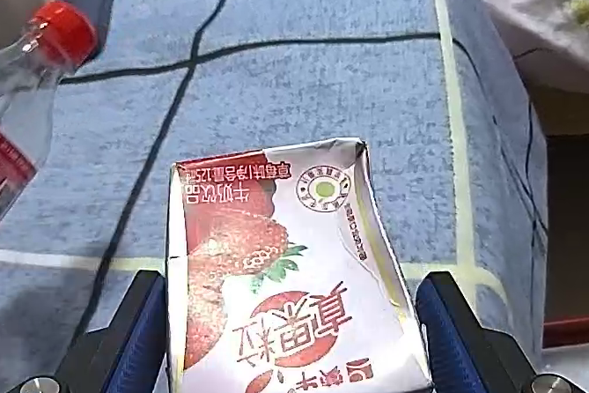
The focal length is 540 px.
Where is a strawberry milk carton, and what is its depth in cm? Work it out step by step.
Pixel: (297, 307)
Edges: (169, 318), (403, 282)
Span in pixels = √((403 − 169)² + (318 − 282)²) = 237 px
Actual span ≈ 4.9 cm
Distance = focal length × actual span / span in pixels = 540 × 4.9 / 237 = 11.2 cm
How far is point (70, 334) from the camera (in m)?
0.219
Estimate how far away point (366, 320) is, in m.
0.103
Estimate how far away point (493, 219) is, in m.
0.217
